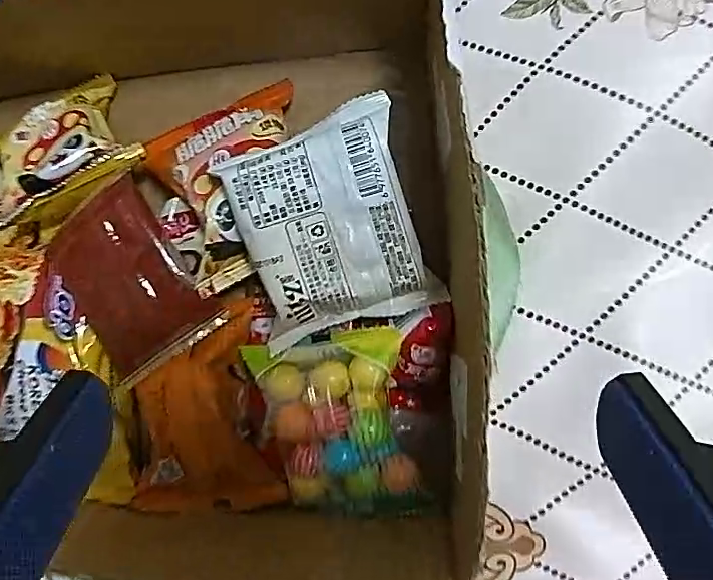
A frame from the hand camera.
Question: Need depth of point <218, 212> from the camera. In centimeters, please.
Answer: approximately 28.9 cm

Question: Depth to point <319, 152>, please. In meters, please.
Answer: approximately 0.266 m

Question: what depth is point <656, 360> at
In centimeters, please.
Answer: approximately 29.7 cm

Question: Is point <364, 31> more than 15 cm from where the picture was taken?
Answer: yep

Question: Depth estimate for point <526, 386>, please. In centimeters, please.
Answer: approximately 30.8 cm

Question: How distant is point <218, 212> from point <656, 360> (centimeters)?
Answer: approximately 23.3 cm

